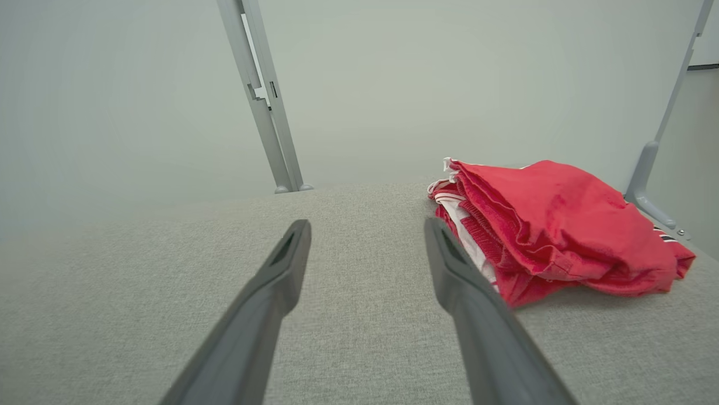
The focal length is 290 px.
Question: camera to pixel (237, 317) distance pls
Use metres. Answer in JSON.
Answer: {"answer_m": 0.068}

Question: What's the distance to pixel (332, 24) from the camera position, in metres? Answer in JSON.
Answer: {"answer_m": 0.587}

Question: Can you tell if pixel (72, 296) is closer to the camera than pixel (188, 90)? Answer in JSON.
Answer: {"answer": true}

